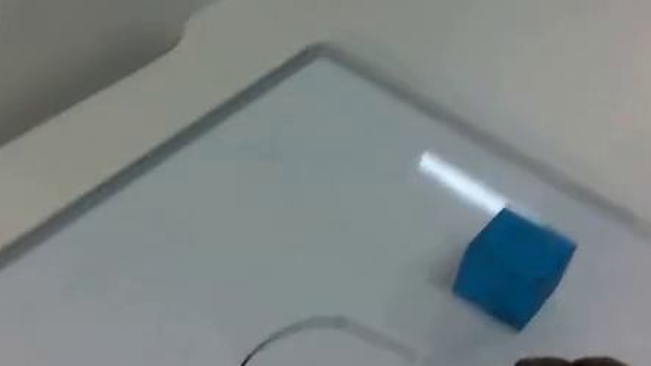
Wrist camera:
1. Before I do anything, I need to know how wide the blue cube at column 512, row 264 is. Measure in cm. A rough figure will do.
about 6 cm
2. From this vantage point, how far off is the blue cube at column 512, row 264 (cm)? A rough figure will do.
about 53 cm
